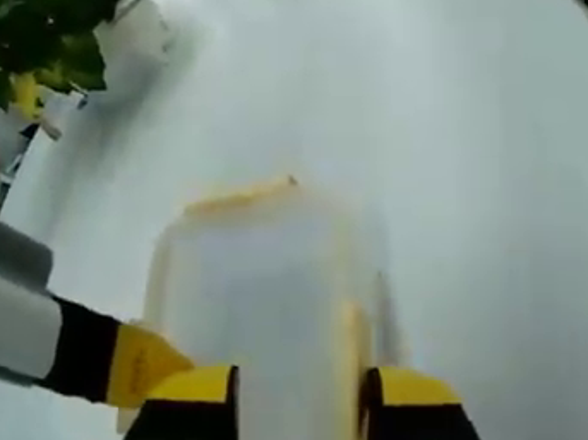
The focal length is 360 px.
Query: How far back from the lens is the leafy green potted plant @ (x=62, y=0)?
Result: 31.8 cm.
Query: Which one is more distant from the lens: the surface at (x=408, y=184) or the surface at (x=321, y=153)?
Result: The surface at (x=321, y=153).
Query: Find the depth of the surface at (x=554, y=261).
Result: 14.8 cm.
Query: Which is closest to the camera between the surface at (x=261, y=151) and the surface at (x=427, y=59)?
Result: The surface at (x=427, y=59).
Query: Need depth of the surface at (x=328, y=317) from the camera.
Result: 20.1 cm.
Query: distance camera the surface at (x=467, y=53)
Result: 22.9 cm.
